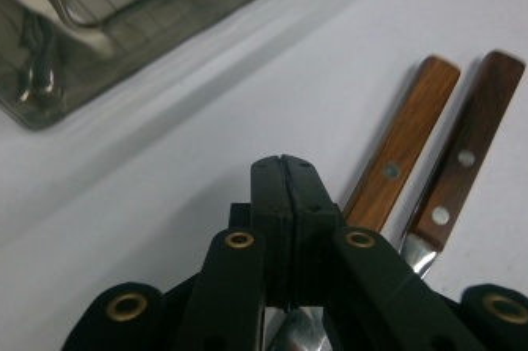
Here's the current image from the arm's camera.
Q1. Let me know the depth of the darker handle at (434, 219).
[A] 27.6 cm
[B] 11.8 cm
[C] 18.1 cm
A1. B

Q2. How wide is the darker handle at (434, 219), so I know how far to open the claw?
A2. 1.4 cm

